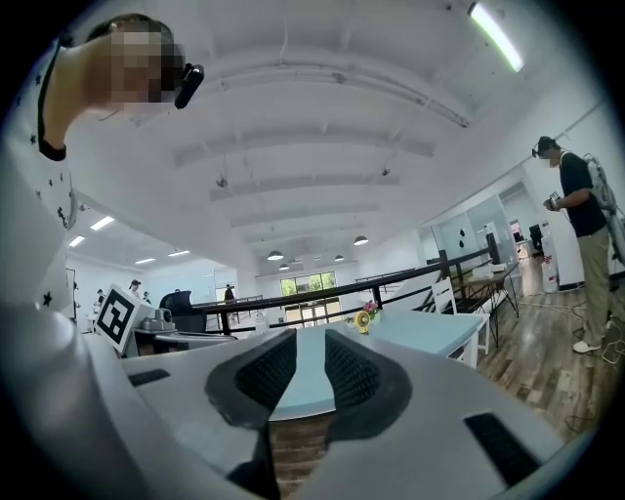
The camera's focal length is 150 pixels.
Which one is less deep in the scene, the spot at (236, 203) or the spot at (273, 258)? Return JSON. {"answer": "spot at (236, 203)"}
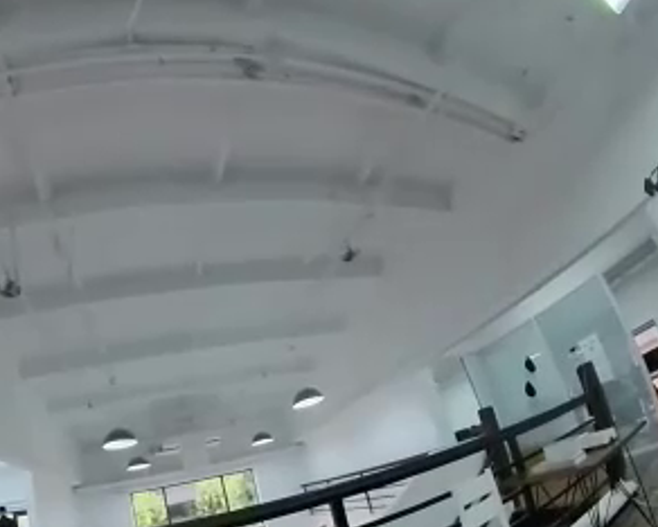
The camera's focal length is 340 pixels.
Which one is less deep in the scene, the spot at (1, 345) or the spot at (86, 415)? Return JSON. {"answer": "spot at (1, 345)"}
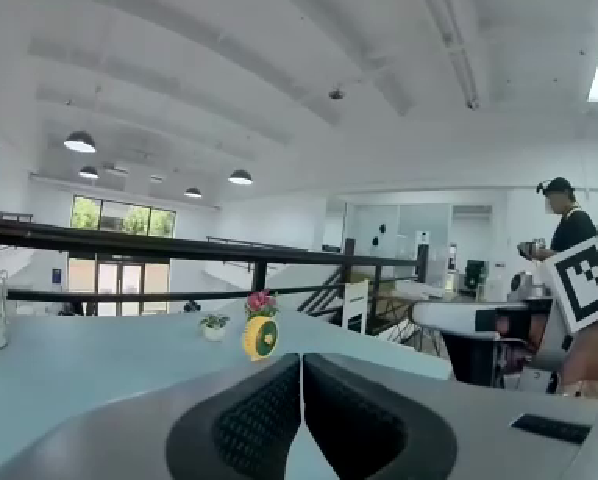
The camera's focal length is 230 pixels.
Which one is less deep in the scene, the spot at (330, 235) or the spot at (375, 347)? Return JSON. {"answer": "spot at (375, 347)"}
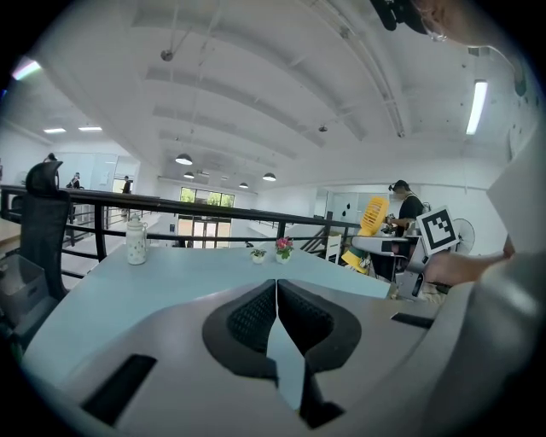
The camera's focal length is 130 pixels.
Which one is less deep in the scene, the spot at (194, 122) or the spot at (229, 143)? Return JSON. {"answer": "spot at (194, 122)"}
